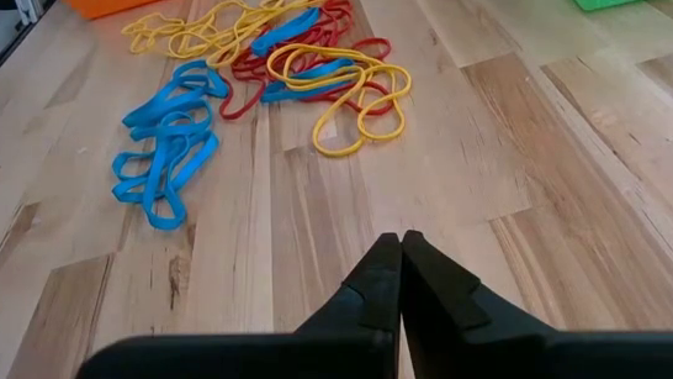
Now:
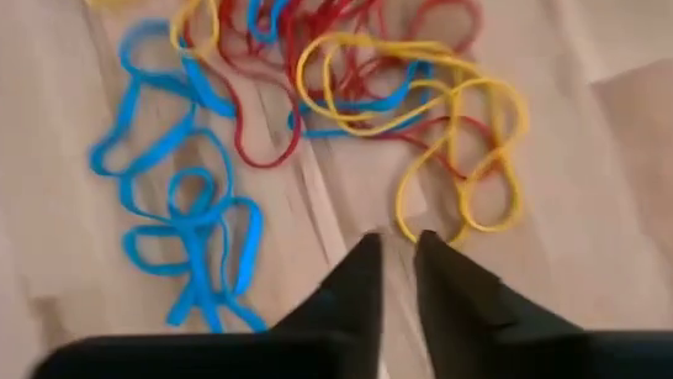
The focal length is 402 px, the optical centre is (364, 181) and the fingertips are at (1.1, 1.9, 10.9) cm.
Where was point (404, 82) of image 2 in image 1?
[336, 66]
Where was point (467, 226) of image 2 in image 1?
[362, 137]
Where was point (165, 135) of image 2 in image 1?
[175, 99]
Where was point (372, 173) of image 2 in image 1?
[304, 121]
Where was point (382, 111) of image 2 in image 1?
[318, 77]
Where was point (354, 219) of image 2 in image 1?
[282, 143]
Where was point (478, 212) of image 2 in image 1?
[372, 129]
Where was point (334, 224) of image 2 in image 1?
[267, 147]
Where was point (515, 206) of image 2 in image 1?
[401, 125]
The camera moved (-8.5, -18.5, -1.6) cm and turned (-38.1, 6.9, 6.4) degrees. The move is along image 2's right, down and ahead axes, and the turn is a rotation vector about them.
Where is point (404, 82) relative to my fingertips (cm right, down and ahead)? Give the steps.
Match in image 1: (336, 66)
Lens distortion: small
Without the rotation = (336, 66) rotated by (38.1, -6.9, -6.4) degrees = (206, -372)
Shift in y = -372 - 82 = -454 px
Pixels from centre = -372 - 181 = -553 px
Depth = (focal length × move down - pixels from centre × move ahead) / shift = (402 × (-18.5) - (-553) × (-1.6)) / (-454) = (-7437 - 884.8) / (-454) = -8321.8 / (-454) = 18.3 cm
Right of the camera = (x - centre x) × depth / focal length = (404 - 364) × 18.3 / 402 = 1.8 cm
Down from the camera = (y - centre y) × depth / focal length = (82 - 181) × 18.3 / 402 = -4.5 cm
Offset = (right, down, depth) - fingertips = (1.8, -4.5, 18.3) - (1.1, 1.9, 10.9) = (0.7, -6.4, 7.4) cm
If I closed now, would that point be between the fingertips? no
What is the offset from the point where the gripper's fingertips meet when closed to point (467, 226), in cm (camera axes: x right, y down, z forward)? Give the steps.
Match in image 1: (362, 137)
Lens distortion: small
Without the rotation = (362, 137) rotated by (38.1, -6.9, -6.4) degrees = (274, -210)
Shift in y = -210 - 226 = -436 px
Pixels from centre = -210 - 181 = -391 px
Depth = (focal length × move down - pixels from centre × move ahead) / shift = (402 × (-18.5) - (-391) × (-1.6)) / (-436) = (-7437 - 625.6) / (-436) = -8062.6 / (-436) = 18.5 cm
Right of the camera = (x - centre x) × depth / focal length = (467 - 364) × 18.5 / 402 = 4.7 cm
Down from the camera = (y - centre y) × depth / focal length = (226 - 181) × 18.5 / 402 = 2.1 cm
Offset = (right, down, depth) - fingertips = (4.7, 2.1, 18.5) - (1.1, 1.9, 10.9) = (3.6, 0.2, 7.6) cm
If I closed now, would that point be between the fingertips? no
